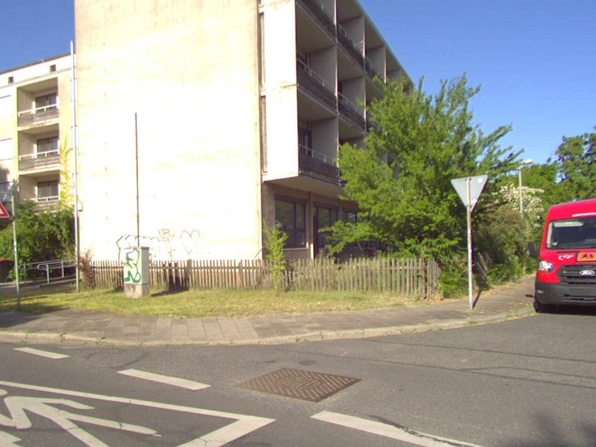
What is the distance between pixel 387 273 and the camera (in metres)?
14.2

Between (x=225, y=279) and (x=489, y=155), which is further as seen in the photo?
(x=225, y=279)

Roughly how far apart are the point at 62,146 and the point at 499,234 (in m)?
24.3

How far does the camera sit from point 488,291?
14970 mm

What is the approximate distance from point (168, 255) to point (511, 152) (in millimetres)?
11444

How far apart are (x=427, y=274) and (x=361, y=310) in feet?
8.33

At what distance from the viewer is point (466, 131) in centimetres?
1226

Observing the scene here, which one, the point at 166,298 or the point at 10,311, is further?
the point at 166,298

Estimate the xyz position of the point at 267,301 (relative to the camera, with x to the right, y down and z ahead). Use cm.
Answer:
(-71, 178, 1178)

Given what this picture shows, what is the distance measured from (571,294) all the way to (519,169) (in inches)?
129

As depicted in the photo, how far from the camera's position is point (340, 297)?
41.3 feet

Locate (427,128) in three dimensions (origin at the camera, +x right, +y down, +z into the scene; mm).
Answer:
(2899, -2080, 12102)

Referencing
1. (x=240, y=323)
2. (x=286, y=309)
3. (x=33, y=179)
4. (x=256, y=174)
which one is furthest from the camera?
(x=33, y=179)

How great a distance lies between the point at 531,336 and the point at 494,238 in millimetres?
9265

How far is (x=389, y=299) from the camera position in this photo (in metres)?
12.4

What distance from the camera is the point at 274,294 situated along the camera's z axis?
42.8 feet

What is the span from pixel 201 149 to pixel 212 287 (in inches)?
214

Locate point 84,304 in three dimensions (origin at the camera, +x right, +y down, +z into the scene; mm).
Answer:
(-5491, 2019, 12463)

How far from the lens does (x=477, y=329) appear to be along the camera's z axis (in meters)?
9.36

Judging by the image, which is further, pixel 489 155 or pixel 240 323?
pixel 489 155

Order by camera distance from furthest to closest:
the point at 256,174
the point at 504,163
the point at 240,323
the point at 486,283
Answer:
the point at 256,174 > the point at 486,283 > the point at 504,163 > the point at 240,323

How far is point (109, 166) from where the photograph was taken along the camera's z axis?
765 inches

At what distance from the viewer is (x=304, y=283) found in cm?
1538
